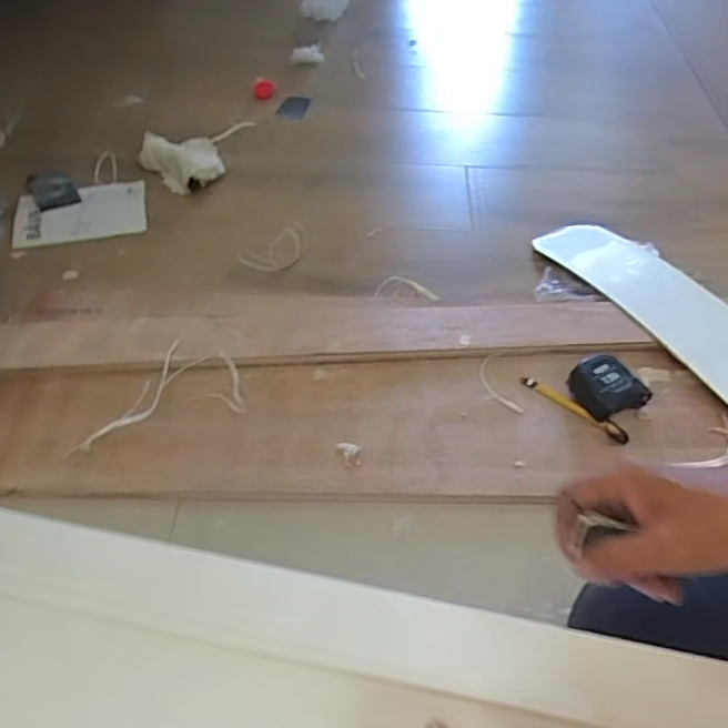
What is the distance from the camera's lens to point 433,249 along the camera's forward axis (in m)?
1.069

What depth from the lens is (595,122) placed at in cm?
137.4

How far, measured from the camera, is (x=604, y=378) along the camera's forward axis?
0.817 m

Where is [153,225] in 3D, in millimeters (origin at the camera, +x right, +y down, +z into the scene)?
(-357, -235, 1082)

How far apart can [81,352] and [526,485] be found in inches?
23.21

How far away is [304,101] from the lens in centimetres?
136.6

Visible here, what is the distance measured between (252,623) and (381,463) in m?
0.394

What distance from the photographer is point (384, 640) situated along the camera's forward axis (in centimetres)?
37.3

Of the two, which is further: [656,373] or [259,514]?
[656,373]

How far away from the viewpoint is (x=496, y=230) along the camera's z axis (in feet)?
3.627

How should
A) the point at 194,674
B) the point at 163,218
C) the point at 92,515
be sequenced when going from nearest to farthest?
the point at 194,674 → the point at 92,515 → the point at 163,218

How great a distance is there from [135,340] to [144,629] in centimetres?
53.7

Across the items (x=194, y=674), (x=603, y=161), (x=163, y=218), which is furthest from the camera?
(x=603, y=161)

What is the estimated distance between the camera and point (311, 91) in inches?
59.33

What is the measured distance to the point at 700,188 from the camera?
48.93 inches

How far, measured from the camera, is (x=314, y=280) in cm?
102.0

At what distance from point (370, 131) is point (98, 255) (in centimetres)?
60.0

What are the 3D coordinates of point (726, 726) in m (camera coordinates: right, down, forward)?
(0.200, 0.200, 0.352)

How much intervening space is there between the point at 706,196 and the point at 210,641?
122.7 centimetres

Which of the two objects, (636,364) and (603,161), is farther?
(603,161)

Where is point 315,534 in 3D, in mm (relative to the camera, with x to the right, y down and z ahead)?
(-56, 199, 743)

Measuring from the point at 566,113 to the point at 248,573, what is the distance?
4.295 ft

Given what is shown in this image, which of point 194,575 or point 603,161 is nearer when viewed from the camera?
point 194,575
